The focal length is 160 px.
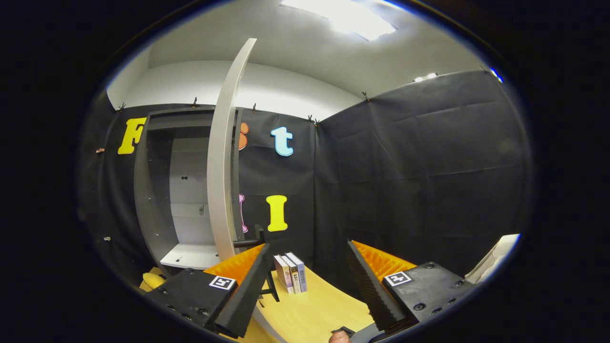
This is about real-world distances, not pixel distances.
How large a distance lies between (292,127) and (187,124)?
2.841ft

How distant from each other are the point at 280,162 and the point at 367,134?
0.599 meters

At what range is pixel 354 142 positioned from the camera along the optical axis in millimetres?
889

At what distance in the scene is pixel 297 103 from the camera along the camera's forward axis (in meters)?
1.355

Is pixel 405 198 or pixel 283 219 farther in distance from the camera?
pixel 283 219

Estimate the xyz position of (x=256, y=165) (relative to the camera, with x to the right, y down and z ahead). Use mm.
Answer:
(-311, -69, 939)

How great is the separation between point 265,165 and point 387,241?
0.884 meters

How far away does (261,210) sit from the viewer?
2.999 feet

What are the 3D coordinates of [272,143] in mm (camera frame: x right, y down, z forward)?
(-227, -251, 1015)

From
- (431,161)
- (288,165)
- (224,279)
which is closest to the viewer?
(224,279)

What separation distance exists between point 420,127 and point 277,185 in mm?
931

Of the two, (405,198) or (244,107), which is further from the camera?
(244,107)

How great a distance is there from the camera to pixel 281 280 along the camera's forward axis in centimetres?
56.0

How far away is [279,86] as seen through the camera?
50.97 inches

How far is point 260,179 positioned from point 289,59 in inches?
66.67

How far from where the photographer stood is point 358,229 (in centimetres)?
78.2

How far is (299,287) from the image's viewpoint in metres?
0.519

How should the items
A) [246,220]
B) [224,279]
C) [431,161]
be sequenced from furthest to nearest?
[246,220] > [431,161] > [224,279]

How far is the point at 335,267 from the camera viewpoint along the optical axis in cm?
86.3

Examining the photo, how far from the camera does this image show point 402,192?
0.614 meters

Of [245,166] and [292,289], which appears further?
[245,166]

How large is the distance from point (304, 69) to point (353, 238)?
215.0 cm

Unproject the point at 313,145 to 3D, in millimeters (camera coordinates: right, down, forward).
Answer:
(65, -265, 1183)
